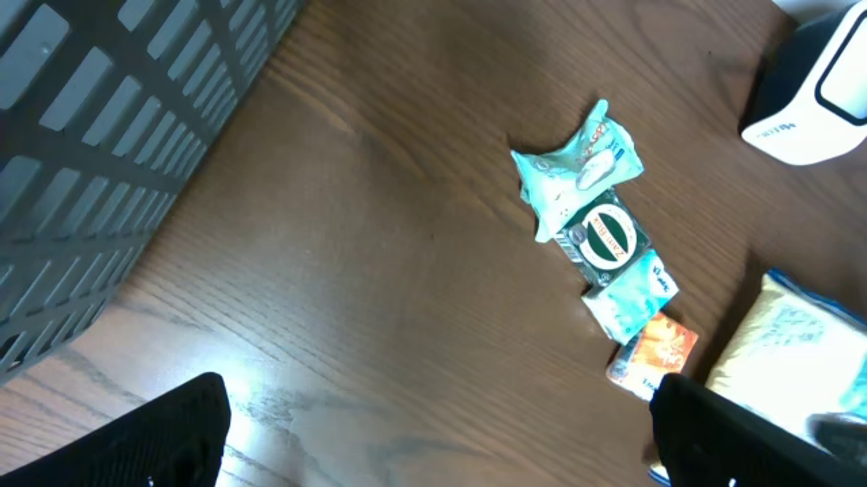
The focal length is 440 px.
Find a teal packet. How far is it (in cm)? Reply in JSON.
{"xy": [566, 175], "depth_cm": 35.5}
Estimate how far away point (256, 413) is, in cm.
33.2
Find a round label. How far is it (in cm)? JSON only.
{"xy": [610, 244], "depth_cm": 37.6}
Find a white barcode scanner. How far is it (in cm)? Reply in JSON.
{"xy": [805, 122], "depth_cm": 38.9}
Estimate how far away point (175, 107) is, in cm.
21.7
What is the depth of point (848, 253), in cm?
47.3
